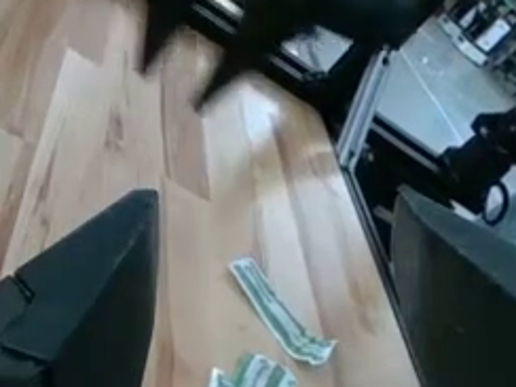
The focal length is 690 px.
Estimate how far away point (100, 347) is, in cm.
7.1
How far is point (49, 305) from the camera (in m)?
0.069
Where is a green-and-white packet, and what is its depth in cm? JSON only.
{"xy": [309, 349], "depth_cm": 43.9}
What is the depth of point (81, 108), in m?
0.486
